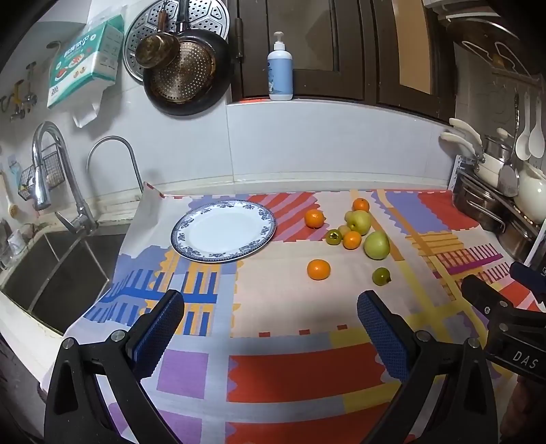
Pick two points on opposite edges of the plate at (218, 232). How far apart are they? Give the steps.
Actual size ≈ 21.5 cm
Edge pixels: (171, 242), (275, 220)
Size in the image = sqrt((275 - 171)^2 + (242 - 220)^2) = 106 px
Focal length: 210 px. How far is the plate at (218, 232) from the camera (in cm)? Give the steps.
Depth = focal length * actual size / size in the image = 210 * 21.5 / 106 = 42.6 cm
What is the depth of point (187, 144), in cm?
46.9
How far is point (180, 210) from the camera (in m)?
0.505
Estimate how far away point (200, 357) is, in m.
0.211
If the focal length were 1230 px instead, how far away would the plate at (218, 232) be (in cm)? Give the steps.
Depth = focal length * actual size / size in the image = 1230 * 21.5 / 106 = 249.5 cm
